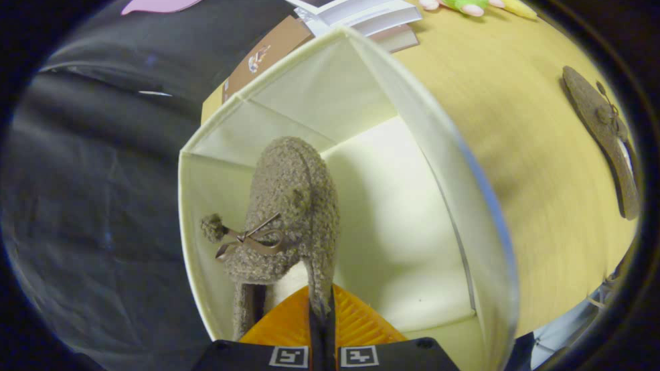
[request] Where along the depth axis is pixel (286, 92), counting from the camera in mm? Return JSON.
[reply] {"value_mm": 163}
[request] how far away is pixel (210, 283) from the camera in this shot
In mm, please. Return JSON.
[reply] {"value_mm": 143}
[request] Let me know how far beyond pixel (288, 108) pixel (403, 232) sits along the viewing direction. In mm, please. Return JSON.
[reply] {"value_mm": 37}
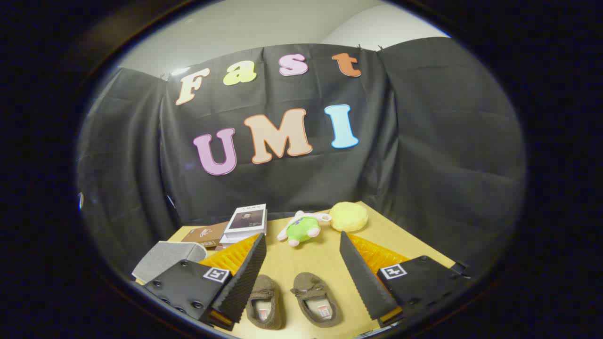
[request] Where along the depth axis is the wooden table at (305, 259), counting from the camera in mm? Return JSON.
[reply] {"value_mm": 464}
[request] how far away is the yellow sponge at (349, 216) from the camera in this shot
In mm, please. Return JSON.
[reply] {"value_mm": 559}
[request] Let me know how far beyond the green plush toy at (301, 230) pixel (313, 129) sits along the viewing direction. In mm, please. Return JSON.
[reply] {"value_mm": 360}
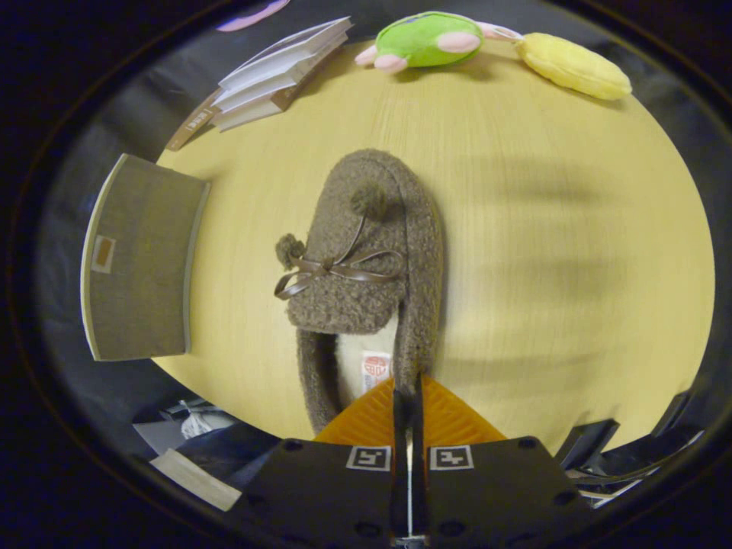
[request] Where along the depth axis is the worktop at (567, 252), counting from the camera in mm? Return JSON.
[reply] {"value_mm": 149}
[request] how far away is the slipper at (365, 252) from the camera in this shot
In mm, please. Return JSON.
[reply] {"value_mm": 145}
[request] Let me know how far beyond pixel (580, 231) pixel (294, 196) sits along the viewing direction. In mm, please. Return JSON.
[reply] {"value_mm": 100}
